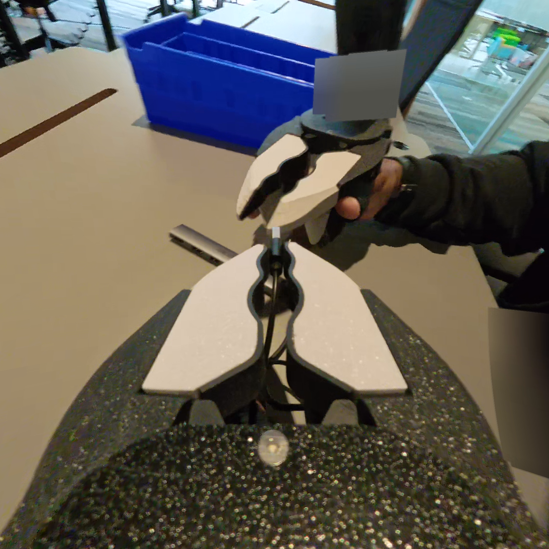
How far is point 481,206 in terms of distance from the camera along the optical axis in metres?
0.315

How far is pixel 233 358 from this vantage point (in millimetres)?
72

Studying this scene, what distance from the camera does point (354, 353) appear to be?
0.241 ft

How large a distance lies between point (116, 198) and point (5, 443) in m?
0.227

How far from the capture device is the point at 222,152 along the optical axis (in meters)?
0.386

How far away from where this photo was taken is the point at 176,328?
0.081 meters

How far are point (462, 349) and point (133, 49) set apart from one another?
0.500 metres

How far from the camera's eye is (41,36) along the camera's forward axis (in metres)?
2.046

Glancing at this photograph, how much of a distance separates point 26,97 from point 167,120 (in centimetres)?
20.4

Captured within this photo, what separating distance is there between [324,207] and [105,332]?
7.36 inches

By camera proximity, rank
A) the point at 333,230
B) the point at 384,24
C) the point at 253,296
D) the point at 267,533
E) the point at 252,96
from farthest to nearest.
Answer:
the point at 252,96
the point at 333,230
the point at 384,24
the point at 253,296
the point at 267,533

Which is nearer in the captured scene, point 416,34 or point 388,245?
point 388,245

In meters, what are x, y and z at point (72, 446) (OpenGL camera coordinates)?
(-0.041, -0.034, -0.054)

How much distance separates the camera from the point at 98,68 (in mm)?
493

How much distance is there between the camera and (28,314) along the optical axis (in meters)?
0.199

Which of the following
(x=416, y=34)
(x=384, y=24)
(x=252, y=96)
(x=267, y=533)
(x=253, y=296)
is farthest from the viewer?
(x=416, y=34)

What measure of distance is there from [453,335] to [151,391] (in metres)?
0.281

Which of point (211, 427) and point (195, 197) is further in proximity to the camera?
point (195, 197)

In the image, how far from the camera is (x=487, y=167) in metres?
0.313

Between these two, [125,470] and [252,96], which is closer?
[125,470]

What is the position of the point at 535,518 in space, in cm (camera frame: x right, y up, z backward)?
(17.3, -16.1, -17.5)

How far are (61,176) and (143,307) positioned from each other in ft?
0.675

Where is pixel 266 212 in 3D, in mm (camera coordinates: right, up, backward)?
(-7, 53, -224)
